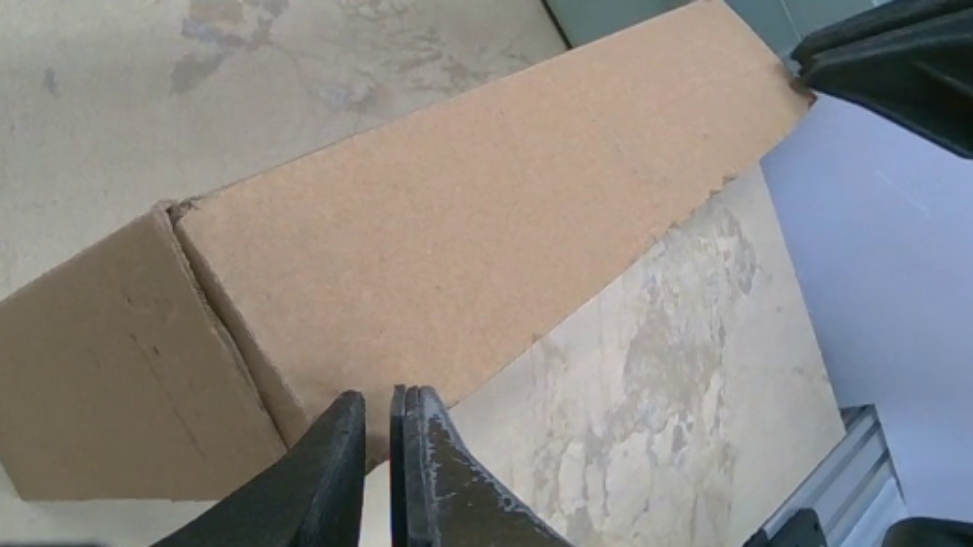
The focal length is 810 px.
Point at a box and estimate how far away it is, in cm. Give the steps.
Pixel: (381, 266)
Edges: (337, 144), (435, 385)
Apparent size = sqrt((435 - 337)^2 + (385 - 144)^2) = 260 px
Real size: about 5.4 cm
Distance from the camera = focal length * real size / apparent size = 810 * 5.4 / 260 = 16.8 cm
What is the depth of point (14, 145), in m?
0.303
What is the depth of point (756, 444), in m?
0.630
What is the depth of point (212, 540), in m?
0.082
